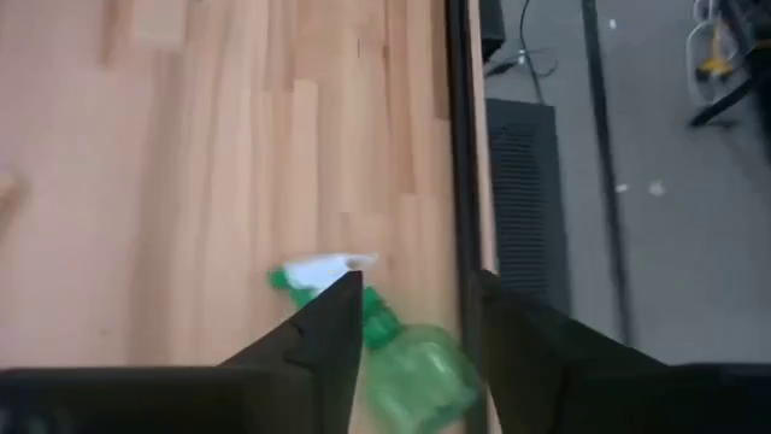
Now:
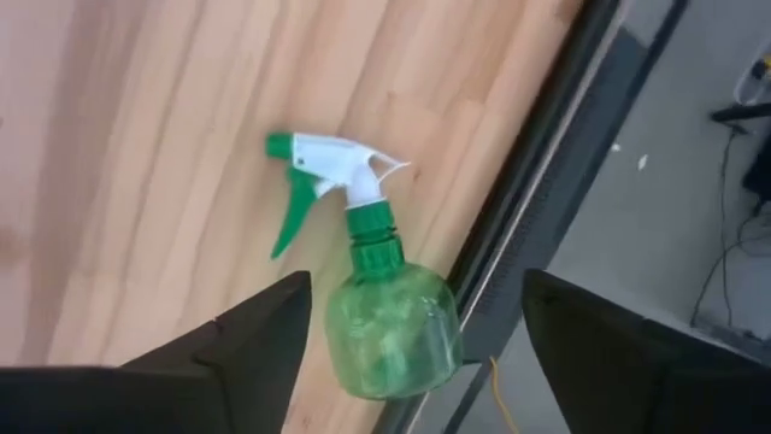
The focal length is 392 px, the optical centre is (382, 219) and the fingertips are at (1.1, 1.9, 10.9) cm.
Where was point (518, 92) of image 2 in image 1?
[438, 174]
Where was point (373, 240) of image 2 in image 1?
[369, 316]
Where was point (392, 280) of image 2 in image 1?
[394, 338]
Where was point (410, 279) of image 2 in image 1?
[406, 336]
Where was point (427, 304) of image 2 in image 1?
[427, 348]
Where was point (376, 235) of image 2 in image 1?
[369, 311]
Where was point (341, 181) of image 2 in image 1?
[329, 284]
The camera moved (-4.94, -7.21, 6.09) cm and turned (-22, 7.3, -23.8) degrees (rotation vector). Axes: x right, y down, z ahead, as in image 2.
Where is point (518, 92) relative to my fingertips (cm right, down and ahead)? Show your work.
In image 1: (438, 174)
Lens distortion: small
Corrected for the turn = (438, 174) rotated by (22, -7.3, 23.8) degrees = (440, 33)
Parallax in x = 440 - 518 = -78 px
Pixels from centre = 440 - 382 = 58 px
Depth = (focal length × move right - pixels from centre × move ahead) / parallax = (392 × (-4.94) - 58 × 6.09) / (-78) = (-1936.48 - 353.22) / (-78) = -2289.7 / (-78) = 29.4 cm
Right of the camera = (x - centre x) × depth / focal length = (518 - 382) × 29.4 / 392 = 10.2 cm
Down from the camera = (y - centre y) × depth / focal length = (92 - 219) × 29.4 / 392 = -9.5 cm
Offset = (right, down, depth) - fingertips = (10.2, -9.5, 29.4) - (1.1, 1.9, 10.9) = (9.1, -11.4, 18.5) cm
Would closing now pinch that exact spot? no
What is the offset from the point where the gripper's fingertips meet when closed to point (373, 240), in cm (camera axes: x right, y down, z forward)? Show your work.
In image 1: (369, 316)
Lens distortion: small
Corrected for the turn = (369, 316) rotated by (22, -7.3, 23.8) degrees = (313, 144)
Parallax in y = 144 - 240 = -96 px
Pixels from centre = 144 - 219 = -75 px
Depth = (focal length × move down - pixels from centre × move ahead) / parallax = (392 × (-7.21) - (-75) × 6.09) / (-96) = (-2826.32 - (-456.75)) / (-96) = -2369.57 / (-96) = 24.7 cm
Right of the camera = (x - centre x) × depth / focal length = (373 - 382) × 24.7 / 392 = -0.6 cm
Down from the camera = (y - centre y) × depth / focal length = (240 - 219) × 24.7 / 392 = 1.3 cm
Offset = (right, down, depth) - fingertips = (-0.6, 1.3, 24.7) - (1.1, 1.9, 10.9) = (-1.7, -0.6, 13.8) cm
Would closing now pinch that exact spot? no
